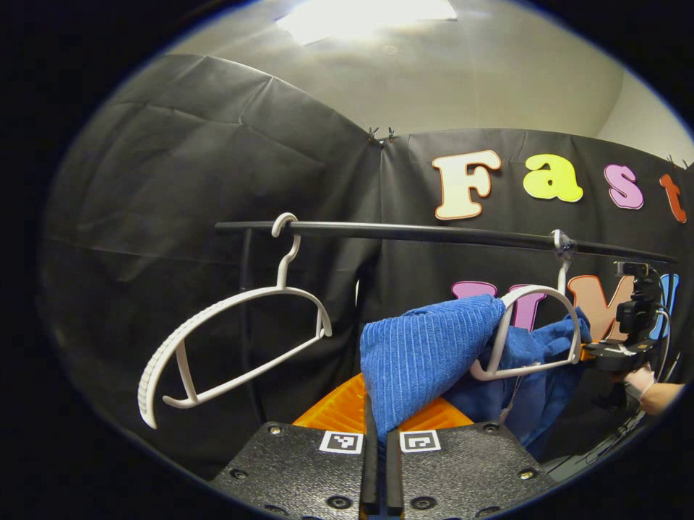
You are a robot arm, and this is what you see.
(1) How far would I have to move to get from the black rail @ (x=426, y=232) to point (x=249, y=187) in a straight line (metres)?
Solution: 0.460 metres
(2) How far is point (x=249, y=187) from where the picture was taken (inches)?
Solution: 19.7 inches
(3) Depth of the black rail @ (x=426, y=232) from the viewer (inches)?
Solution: 8.4 inches
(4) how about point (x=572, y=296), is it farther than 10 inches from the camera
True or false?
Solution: true
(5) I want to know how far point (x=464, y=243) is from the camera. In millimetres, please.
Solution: 205 millimetres
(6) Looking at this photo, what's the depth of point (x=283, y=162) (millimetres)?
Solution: 570 millimetres
